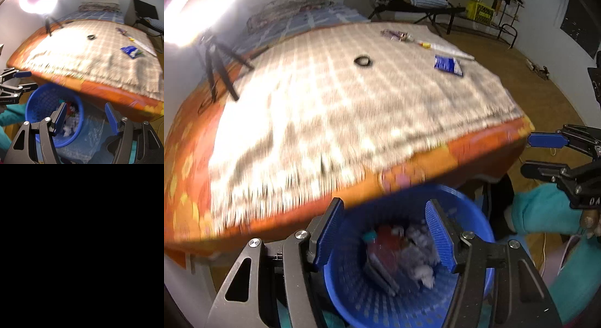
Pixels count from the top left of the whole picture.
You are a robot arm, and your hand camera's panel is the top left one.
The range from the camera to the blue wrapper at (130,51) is 0.232 meters.
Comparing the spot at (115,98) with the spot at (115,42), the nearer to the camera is the spot at (115,98).
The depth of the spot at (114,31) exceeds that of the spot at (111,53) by 0.100 meters.
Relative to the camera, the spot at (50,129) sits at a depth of 0.063 meters.
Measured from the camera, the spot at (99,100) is 0.206 meters away.
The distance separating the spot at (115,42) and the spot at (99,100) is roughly 0.262 meters.
